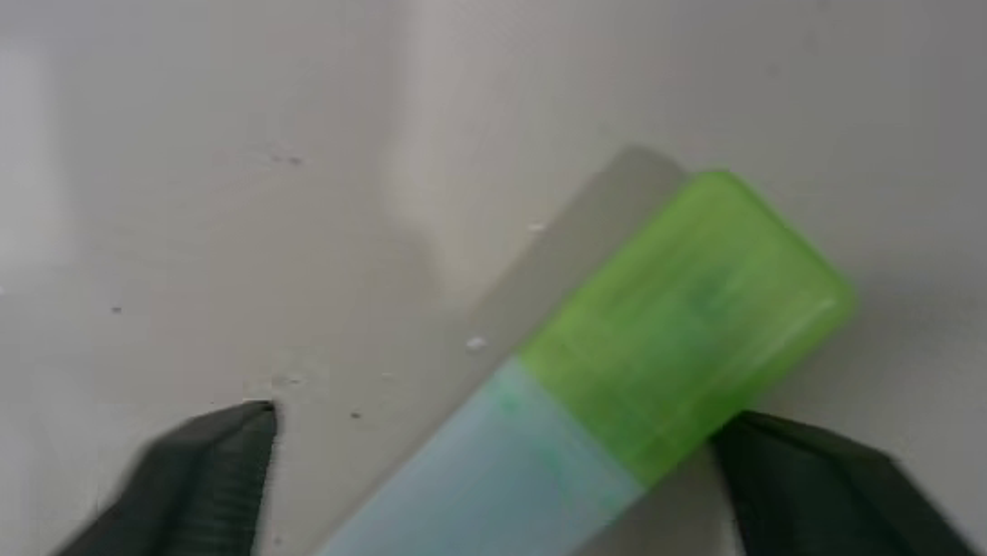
Determine the physical width of the lime-green cap at (718,297).
[A] 0.8 centimetres [B] 1.2 centimetres [C] 3.3 centimetres [D] 2.0 centimetres
[C] 3.3 centimetres
So how far away from us is the lime-green cap at (718,297) in this picture?
[A] 4.9 centimetres [B] 8.3 centimetres [C] 14.2 centimetres [D] 24.1 centimetres
[B] 8.3 centimetres
